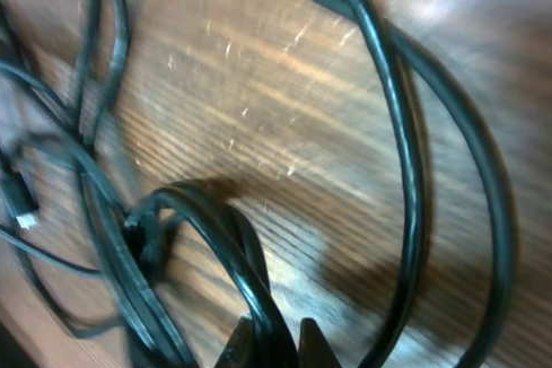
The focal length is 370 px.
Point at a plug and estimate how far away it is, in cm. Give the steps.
Location: (15, 187)
Opposite edges: (6, 174), (33, 224)
Apparent size = √((33 − 6)² + (224 − 174)²) = 57 px
Real size ≈ 3.0 cm
Depth = focal length × real size ÷ apparent size = 370 × 3.0 ÷ 57 = 19.5 cm
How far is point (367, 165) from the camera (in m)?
0.090
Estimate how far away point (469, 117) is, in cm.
7.5
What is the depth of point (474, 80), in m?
0.074
